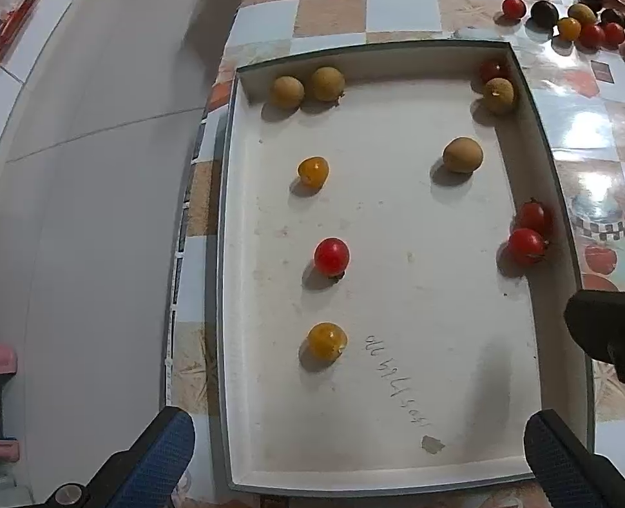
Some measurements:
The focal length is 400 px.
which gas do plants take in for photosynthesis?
carbon dioxide
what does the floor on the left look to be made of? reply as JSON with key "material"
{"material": "tile"}
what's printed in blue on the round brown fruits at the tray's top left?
nothing, they're plain brown
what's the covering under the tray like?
checked, tile-patterned, glossy
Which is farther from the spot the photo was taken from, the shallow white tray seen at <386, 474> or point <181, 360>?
point <181, 360>
